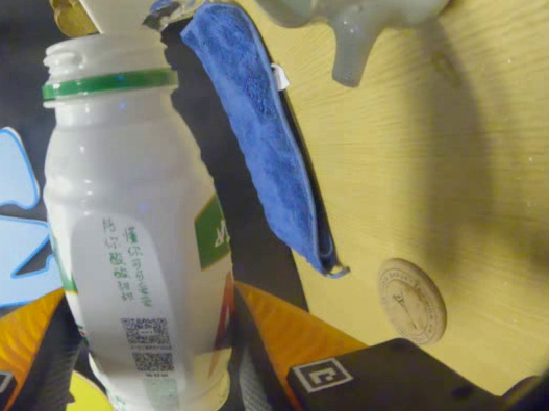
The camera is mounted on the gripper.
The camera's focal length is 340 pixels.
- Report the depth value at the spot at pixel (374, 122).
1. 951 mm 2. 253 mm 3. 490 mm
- 2
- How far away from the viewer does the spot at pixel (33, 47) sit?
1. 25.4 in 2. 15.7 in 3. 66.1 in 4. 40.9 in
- 2
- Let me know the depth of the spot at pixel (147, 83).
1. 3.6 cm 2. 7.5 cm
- 2
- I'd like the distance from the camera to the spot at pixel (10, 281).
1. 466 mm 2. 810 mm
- 1
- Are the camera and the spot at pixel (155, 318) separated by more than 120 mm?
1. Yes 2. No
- 2
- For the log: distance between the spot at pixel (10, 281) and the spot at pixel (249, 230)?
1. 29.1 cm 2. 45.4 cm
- 2
